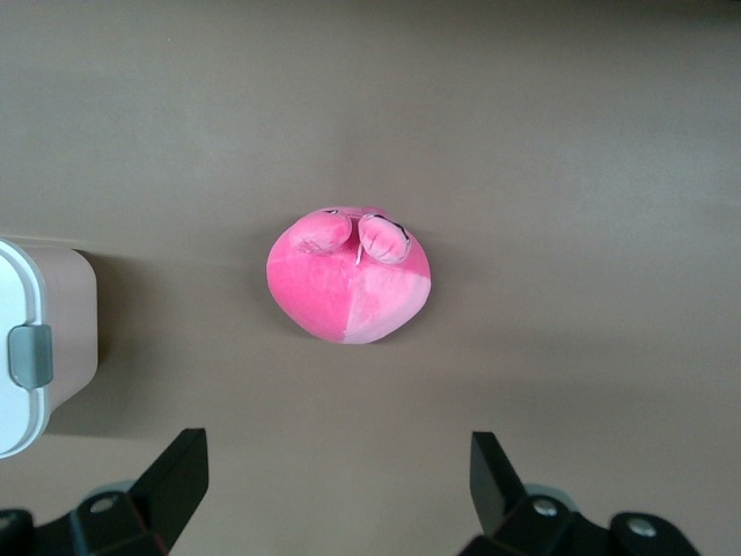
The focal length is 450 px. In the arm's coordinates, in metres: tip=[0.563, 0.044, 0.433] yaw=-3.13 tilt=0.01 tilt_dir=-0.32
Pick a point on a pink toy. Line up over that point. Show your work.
Pink toy: at (349, 272)
Going straight down, the gripper lands at: (364, 305)
Gap right in the image ≈ -0.015 m
Gap up in the image ≈ 0.035 m
Image right, in the arm's axes = (cos(yaw), sin(yaw)) = (cos(-3.13), sin(-3.13)) = (-1.000, -0.012)
Image up, in the arm's axes = (-sin(yaw), cos(yaw)) = (0.012, -1.000)
Move = gap right × image right + gap up × image up = -0.015 × (-1.000, -0.012) + 0.035 × (0.012, -1.000) = (0.015, -0.035) m
New position = tip + move = (0.563, 0.044) + (0.015, -0.035) = (0.578, 0.009) m
Length of the move = √(0.015² + (-0.035)²) = 0.038 m
Lined up before moving (within 0.02 m)? 0.038 ≥ 0.02, so no
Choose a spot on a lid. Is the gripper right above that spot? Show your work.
Lid: at (24, 329)
Going straight down, the gripper lands at: (364, 305)
Gap right in the image ≈ -0.345 m
Gap up in the image ≈ -0.017 m
Image right, in the arm's axes = (cos(yaw), sin(yaw)) = (cos(-3.13), sin(-3.13)) = (-1.000, -0.012)
Image up, in the arm's axes = (-sin(yaw), cos(yaw)) = (0.012, -1.000)
Move = gap right × image right + gap up × image up = -0.345 × (-1.000, -0.012) + (-0.017) × (0.012, -1.000) = (0.345, 0.021) m
New position = tip + move = (0.563, 0.044) + (0.345, 0.021) = (0.908, 0.065) m
Length of the move = √(0.345² + 0.021²) = 0.346 m
Lined up (within 0.02 m)? 0.346 ≥ 0.02, so no
